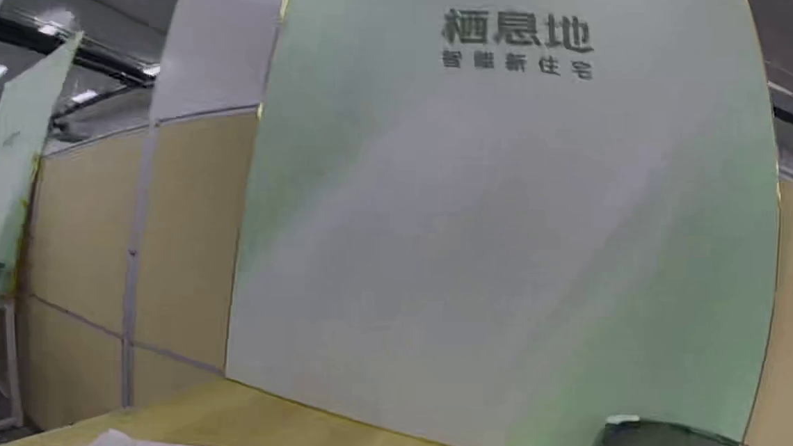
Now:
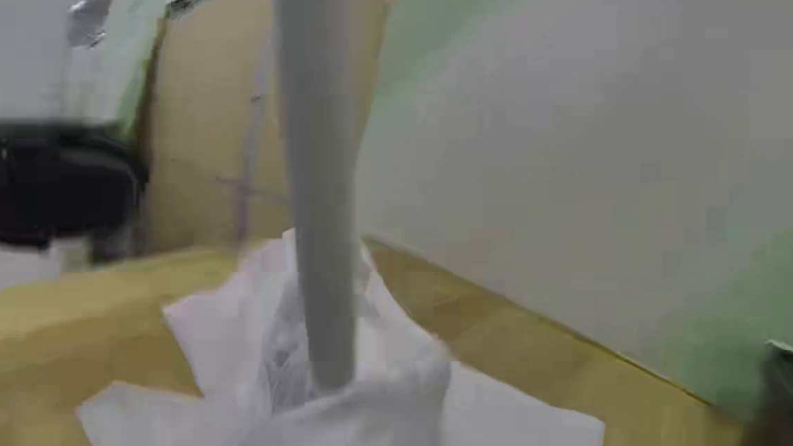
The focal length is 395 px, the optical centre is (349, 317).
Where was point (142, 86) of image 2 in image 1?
[21, 227]
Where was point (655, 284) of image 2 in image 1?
[500, 388]
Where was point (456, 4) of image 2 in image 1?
[306, 166]
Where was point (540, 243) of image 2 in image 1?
[396, 374]
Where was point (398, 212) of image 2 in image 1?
[271, 361]
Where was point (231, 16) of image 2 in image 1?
[107, 163]
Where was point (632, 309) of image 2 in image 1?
[485, 413]
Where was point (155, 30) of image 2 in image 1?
[33, 168]
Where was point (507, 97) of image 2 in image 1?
[354, 251]
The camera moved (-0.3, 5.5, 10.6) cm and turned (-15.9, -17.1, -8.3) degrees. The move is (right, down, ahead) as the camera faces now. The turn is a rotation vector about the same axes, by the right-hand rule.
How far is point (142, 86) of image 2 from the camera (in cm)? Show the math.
In image 1: (21, 227)
Lens distortion: too large to triangulate
Estimated depth ≈ 154.3 cm
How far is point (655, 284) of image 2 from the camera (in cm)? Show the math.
In image 1: (500, 388)
Lens distortion: too large to triangulate
Estimated depth ≈ 47.3 cm
